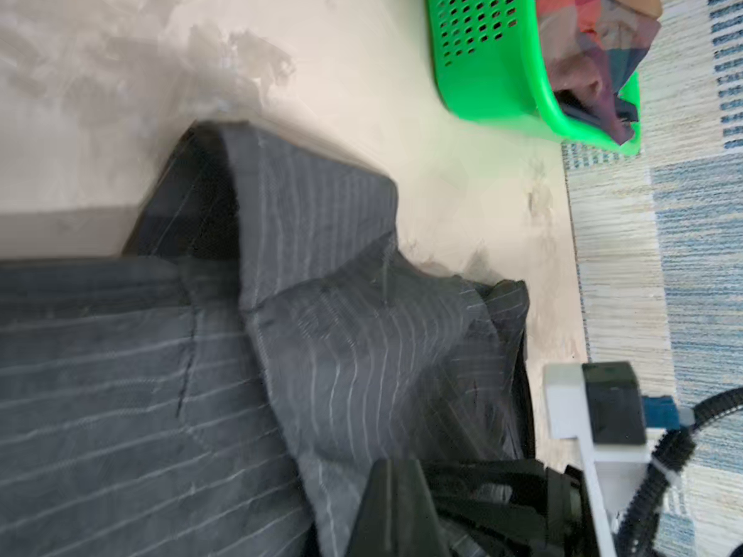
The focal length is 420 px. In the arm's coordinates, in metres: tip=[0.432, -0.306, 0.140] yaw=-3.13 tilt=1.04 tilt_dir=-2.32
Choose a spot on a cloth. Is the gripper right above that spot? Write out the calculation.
Cloth: pixel (102, 437)
Where the gripper would land: (196, 428)
Error right in the image ≈ -0.029 m
Error up in the image ≈ 0.001 m
Image right, in the arm's axes = (cos(yaw), sin(yaw)) = (cos(-3.13), sin(-3.13)) = (-1.000, -0.012)
Image up, in the arm's axes = (-sin(yaw), cos(yaw)) = (0.012, -1.000)
Move = error right × image right + error up × image up = -0.029 × (-1.000, -0.012) + 0.001 × (0.012, -1.000) = (0.029, -0.001) m
New position = tip + move = (0.432, -0.306) + (0.029, -0.001) = (0.461, -0.307) m
Distance to move = √(0.029² + (-0.001)²) = 0.029 m
Lined up (within 0.02 m)? 0.029 ≥ 0.02, so no
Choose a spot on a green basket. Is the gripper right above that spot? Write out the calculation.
Green basket: pixel (492, 78)
Where the gripper would land: (196, 428)
Error right in the image ≈ 0.178 m
Error up in the image ≈ 0.202 m
Image right, in the arm's axes = (cos(yaw), sin(yaw)) = (cos(-3.13), sin(-3.13)) = (-1.000, -0.012)
Image up, in the arm's axes = (-sin(yaw), cos(yaw)) = (0.012, -1.000)
Move = error right × image right + error up × image up = 0.178 × (-1.000, -0.012) + 0.202 × (0.012, -1.000) = (-0.176, -0.204) m
New position = tip + move = (0.432, -0.306) + (-0.176, -0.204) = (0.256, -0.510) m
Distance to move = √((-0.176)² + (-0.204)²) = 0.269 m
Lined up (within 0.02 m)? 0.269 ≥ 0.02, so no
